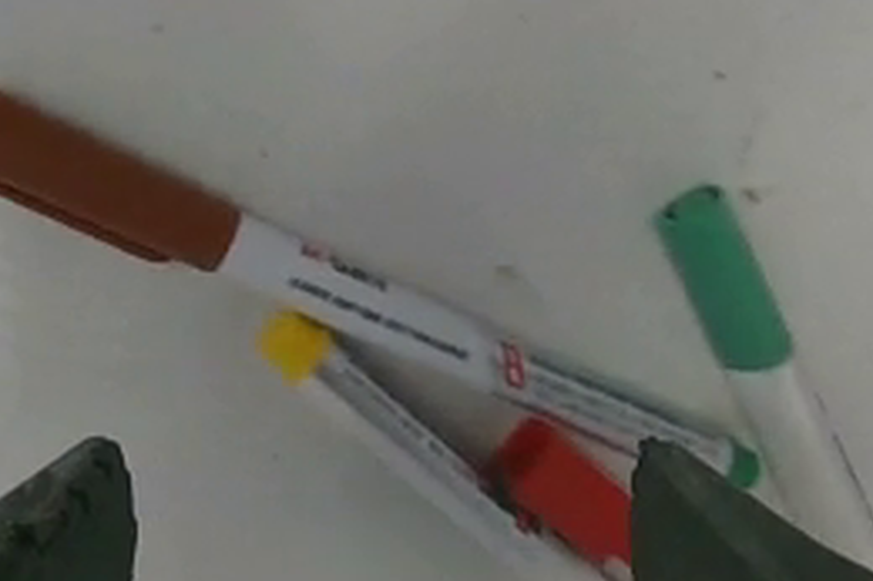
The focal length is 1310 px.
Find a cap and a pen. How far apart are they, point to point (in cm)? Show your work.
Cap: pixel (700, 230), depth ≈ 20.9 cm
Pen: pixel (21, 152), depth ≈ 18.5 cm
Gap across the image ≈ 10.2 cm
Depth gap = 20.9 − 18.5 = 2.4 cm
Straight-line distance = √(gap across the image² + depth gap²) = √(10.2² + 2.4²) = 10.5 cm
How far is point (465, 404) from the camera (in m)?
0.22
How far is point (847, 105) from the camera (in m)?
0.21
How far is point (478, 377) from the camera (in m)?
0.22
